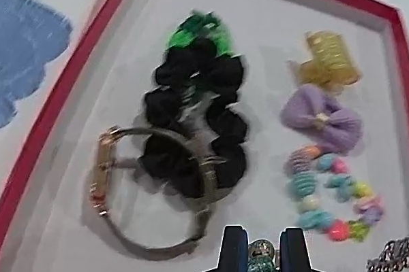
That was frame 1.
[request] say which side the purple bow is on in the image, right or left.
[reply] Right.
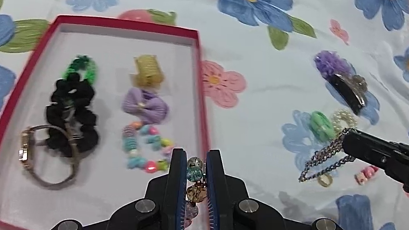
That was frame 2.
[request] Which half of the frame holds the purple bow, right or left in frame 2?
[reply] Left.
